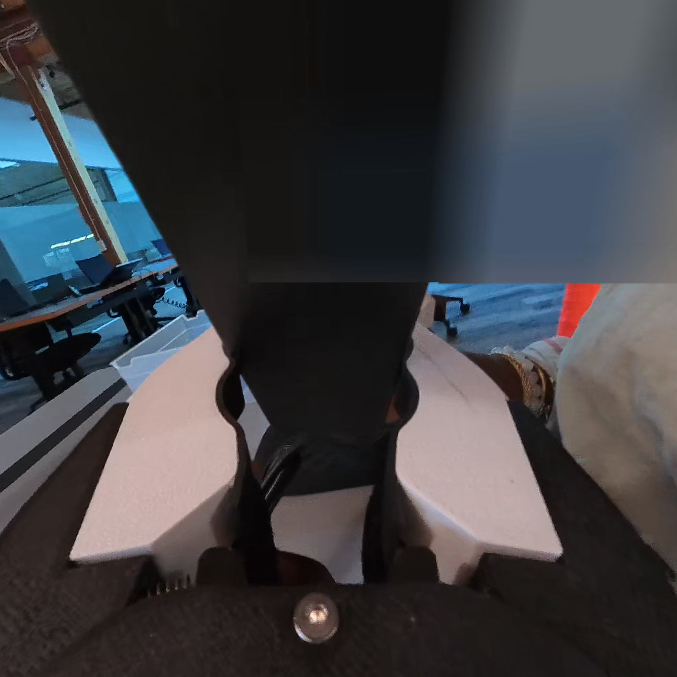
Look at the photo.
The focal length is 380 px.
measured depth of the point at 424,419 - 86 millimeters.
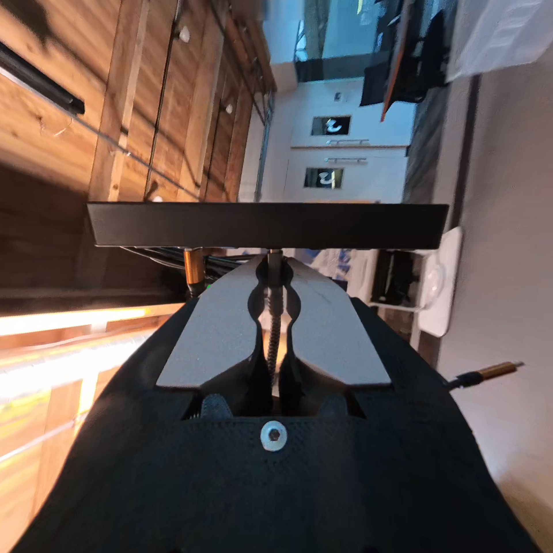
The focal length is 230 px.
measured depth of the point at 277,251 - 117 millimeters.
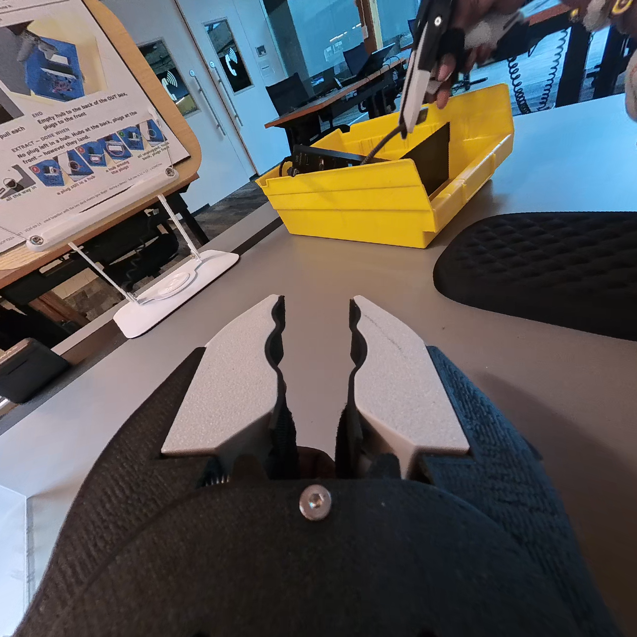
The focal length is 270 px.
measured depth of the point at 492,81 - 3698 millimeters.
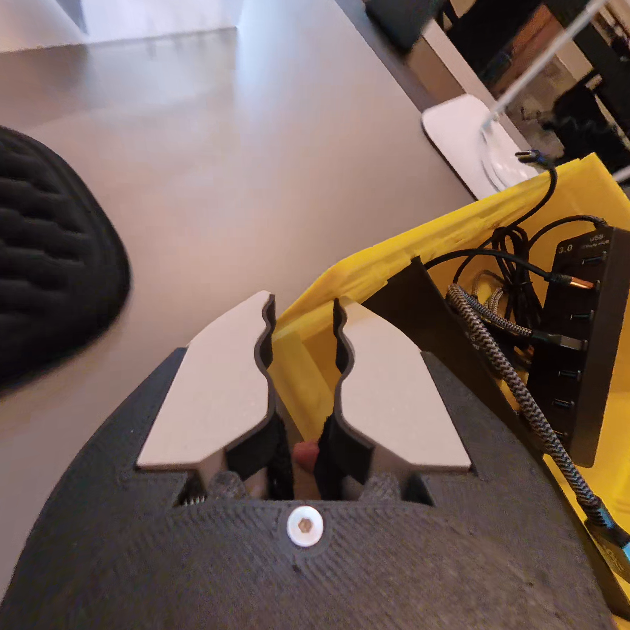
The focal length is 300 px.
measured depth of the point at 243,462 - 69 millimeters.
